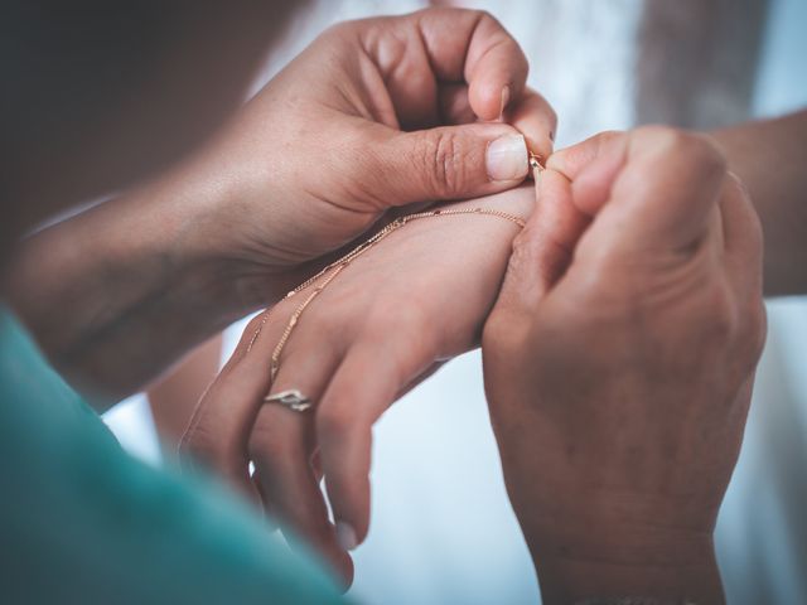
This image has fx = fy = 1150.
Taking depth into account, the delicate gold chain at (351,259) and point (196,227) are 7.1 cm apart.
Comparing the delicate gold chain at (351,259) and point (59,318), the smaller distance from the camera belongs to the delicate gold chain at (351,259).
distance from point (38,8) to point (59,318) is roughly 20.6 cm
In terms of distance to the camera, between point (38,8) and point (196,227) the larger belongs to point (196,227).
The estimated depth of point (279,144) from the camera is 36.6 cm.
